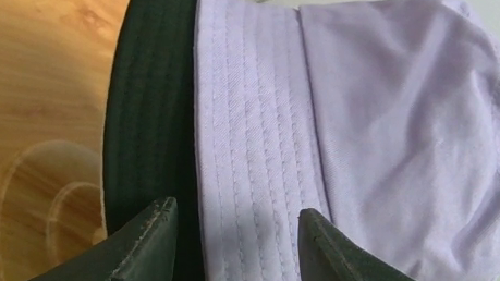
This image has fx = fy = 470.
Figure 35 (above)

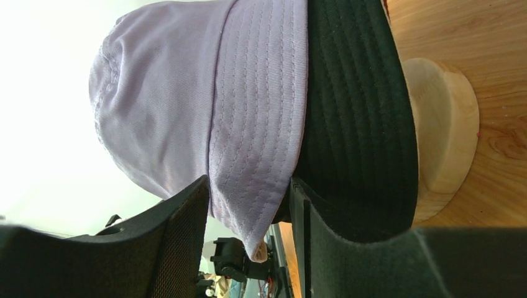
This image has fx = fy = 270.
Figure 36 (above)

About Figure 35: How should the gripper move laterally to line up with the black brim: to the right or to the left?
Left
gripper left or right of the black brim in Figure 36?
Left
